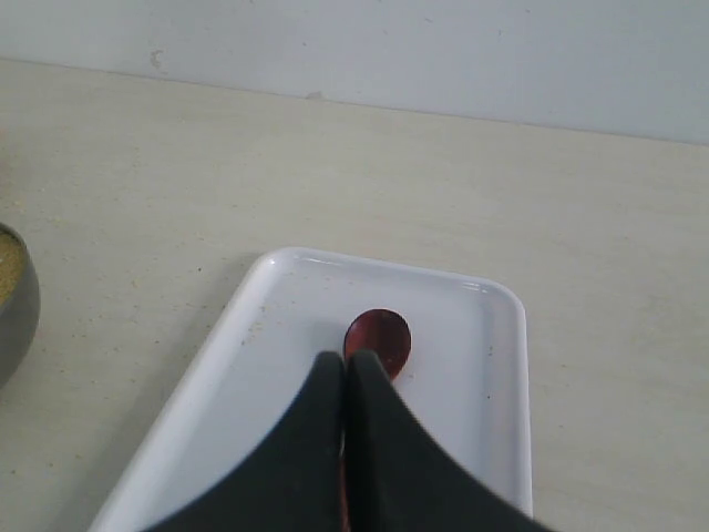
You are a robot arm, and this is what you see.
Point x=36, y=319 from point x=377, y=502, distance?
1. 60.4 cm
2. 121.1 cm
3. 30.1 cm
3

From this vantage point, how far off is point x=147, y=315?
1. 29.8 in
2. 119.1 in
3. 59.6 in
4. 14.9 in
4

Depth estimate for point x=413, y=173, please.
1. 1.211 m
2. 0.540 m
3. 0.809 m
2

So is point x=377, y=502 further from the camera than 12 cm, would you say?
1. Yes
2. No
2

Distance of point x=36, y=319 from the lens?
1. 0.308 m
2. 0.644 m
1

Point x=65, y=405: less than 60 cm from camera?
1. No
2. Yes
2

